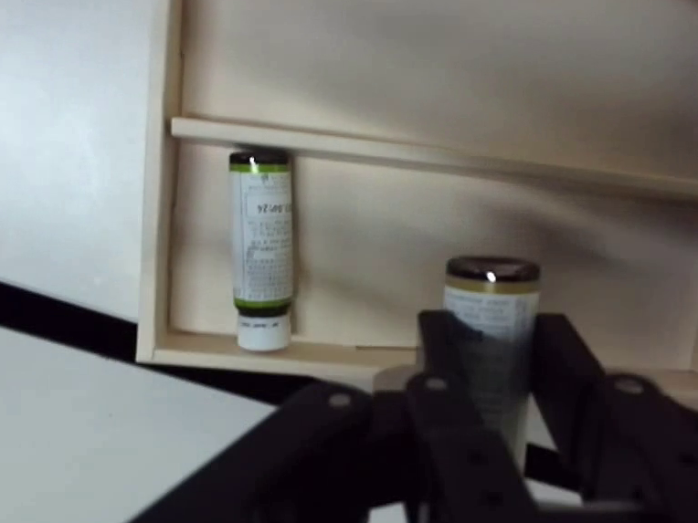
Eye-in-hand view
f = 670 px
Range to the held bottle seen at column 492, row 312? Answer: I'd estimate 15.7 cm.
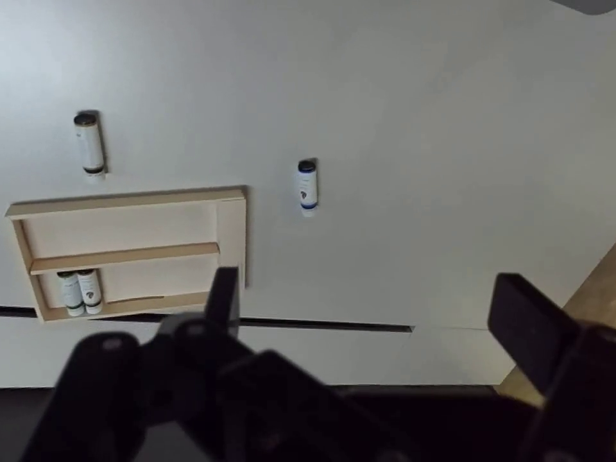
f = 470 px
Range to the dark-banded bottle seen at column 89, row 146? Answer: I'd estimate 52.0 cm.
